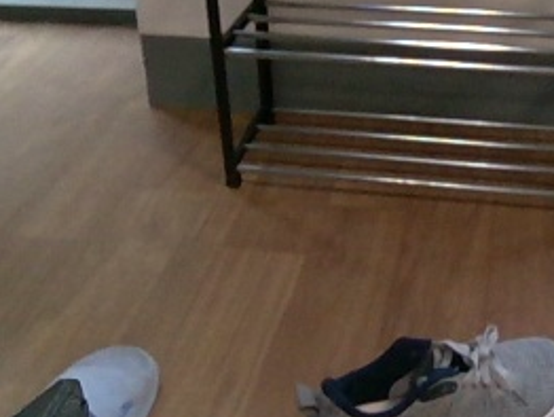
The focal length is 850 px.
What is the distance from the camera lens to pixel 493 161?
115.1 cm

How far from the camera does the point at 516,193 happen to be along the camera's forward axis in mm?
1047

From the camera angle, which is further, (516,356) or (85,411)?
(516,356)

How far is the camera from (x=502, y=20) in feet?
3.879

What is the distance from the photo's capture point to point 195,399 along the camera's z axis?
31.28 inches

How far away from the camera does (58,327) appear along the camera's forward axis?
0.896m

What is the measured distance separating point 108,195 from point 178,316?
27.8 centimetres

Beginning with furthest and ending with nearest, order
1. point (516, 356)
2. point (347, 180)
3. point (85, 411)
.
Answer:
point (347, 180), point (516, 356), point (85, 411)

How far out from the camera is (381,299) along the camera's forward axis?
0.895 m

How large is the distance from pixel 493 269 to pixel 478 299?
2.30 inches

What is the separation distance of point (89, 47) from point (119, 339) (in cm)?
85.8

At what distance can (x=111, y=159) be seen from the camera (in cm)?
120.4

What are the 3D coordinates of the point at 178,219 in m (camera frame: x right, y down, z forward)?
(-0.119, 0.013, 1.060)

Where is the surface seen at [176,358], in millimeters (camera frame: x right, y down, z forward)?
(-97, 148, 841)

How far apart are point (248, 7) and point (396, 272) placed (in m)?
0.529

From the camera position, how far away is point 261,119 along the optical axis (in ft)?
4.317

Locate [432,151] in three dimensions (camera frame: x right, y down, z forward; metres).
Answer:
(0.221, -0.081, 1.183)

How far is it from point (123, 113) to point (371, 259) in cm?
55.0

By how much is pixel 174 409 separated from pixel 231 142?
1.456 feet

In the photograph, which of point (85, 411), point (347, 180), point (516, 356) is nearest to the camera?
point (85, 411)

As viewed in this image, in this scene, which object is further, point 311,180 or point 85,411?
point 311,180

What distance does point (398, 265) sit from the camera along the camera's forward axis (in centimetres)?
94.6

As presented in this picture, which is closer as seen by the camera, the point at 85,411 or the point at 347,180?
the point at 85,411
